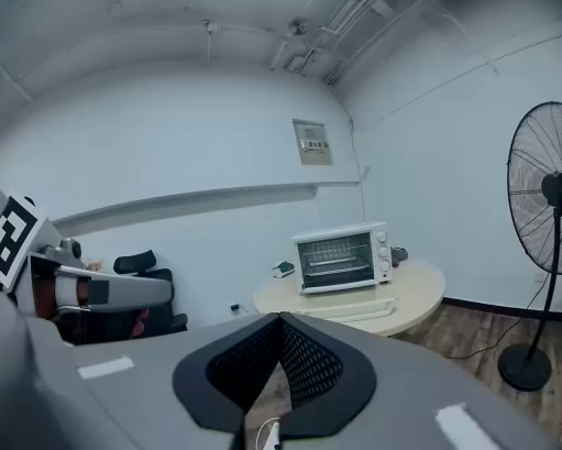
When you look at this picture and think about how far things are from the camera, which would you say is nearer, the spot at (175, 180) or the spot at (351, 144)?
The spot at (175, 180)
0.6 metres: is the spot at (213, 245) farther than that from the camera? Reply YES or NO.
YES
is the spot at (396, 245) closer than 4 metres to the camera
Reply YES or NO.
YES
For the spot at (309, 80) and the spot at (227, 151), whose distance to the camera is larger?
The spot at (309, 80)
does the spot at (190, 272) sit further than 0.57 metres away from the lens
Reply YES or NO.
YES
